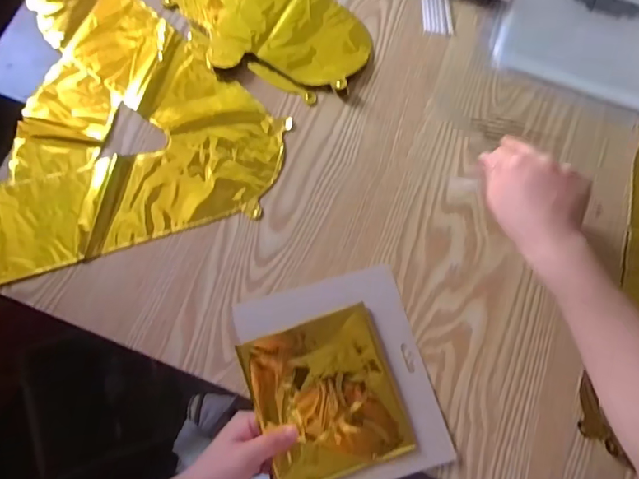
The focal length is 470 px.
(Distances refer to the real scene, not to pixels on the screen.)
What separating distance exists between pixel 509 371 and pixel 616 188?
24.0 cm

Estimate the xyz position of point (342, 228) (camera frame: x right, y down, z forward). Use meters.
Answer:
(0.025, -0.012, 0.503)

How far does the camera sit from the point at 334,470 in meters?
0.437

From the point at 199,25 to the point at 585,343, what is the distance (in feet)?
1.705

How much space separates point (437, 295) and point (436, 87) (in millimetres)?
240

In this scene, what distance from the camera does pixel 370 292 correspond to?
48.6cm

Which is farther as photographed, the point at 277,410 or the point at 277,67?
the point at 277,67

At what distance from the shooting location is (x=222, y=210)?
1.648 feet

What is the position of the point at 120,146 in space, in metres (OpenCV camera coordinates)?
(-0.220, -0.103, 0.518)

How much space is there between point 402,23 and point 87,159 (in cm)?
39.5

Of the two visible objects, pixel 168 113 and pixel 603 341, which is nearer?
pixel 603 341

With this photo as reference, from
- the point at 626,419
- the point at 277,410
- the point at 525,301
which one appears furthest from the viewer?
the point at 525,301

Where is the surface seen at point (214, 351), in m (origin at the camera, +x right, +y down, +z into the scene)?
(-0.104, 0.110, 0.461)

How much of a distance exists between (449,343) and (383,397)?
0.283 ft

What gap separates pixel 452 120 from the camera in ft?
1.765

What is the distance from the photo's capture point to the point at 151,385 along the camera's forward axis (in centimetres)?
125.5

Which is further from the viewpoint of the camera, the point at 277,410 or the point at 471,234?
the point at 471,234

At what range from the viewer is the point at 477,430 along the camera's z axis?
45.5cm

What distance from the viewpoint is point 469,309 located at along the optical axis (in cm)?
48.6

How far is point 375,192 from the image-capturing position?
51.5 cm

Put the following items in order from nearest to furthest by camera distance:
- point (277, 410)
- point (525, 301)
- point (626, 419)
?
point (626, 419)
point (277, 410)
point (525, 301)

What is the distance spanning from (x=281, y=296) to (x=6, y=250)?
30.7cm

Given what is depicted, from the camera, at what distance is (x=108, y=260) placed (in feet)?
1.585
